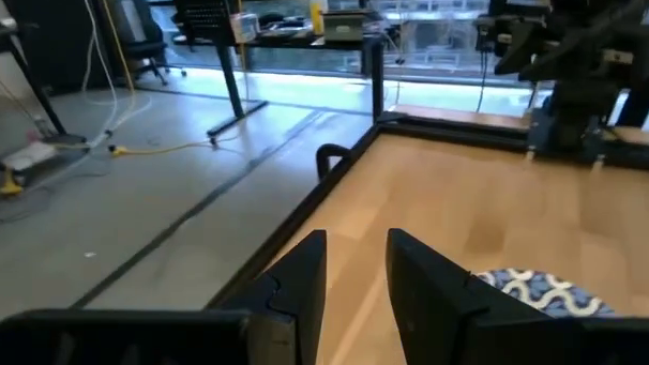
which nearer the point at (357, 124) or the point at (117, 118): the point at (357, 124)
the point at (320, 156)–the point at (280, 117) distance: 2.63 meters
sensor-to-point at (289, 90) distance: 3.88 meters
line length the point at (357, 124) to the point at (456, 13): 1.48 meters
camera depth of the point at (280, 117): 3.26 meters
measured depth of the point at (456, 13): 3.24 meters
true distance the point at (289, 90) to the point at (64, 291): 2.85 meters
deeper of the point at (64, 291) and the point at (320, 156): the point at (64, 291)
